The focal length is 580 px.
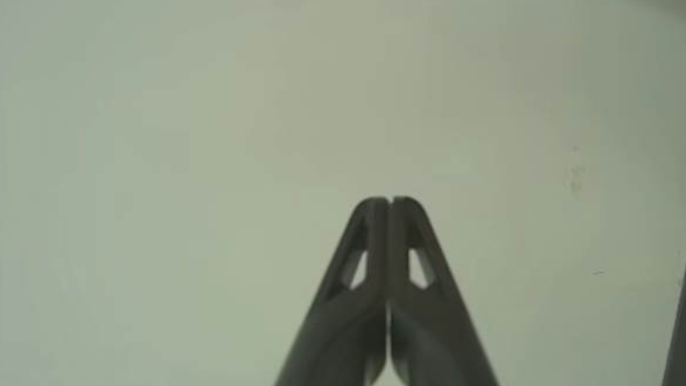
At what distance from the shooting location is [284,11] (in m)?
0.549

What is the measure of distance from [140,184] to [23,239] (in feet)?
0.450

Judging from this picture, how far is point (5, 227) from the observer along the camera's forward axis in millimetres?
628

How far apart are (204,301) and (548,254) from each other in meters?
0.406

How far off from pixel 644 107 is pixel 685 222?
0.547 ft

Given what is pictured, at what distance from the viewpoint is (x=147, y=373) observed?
0.715m

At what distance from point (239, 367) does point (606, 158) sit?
0.501 metres

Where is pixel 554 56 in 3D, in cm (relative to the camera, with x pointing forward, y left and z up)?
(56.7, -21.7, 14.2)

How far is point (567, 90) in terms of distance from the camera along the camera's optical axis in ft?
1.911

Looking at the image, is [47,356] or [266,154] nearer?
[266,154]

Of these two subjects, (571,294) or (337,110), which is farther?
(571,294)

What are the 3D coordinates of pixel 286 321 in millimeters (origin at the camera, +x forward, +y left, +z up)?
(672, 64, -145)

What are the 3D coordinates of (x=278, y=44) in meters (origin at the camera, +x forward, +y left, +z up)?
(0.562, 0.060, 0.144)

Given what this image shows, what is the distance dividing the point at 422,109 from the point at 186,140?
241 millimetres

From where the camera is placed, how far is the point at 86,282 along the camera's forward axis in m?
0.662

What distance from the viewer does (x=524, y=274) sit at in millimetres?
679

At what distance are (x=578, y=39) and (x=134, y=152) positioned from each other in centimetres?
46.1

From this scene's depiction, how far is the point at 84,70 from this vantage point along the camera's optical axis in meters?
0.566

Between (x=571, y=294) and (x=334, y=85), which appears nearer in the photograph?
(x=334, y=85)

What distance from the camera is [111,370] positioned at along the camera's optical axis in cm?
71.1

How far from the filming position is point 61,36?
552 mm
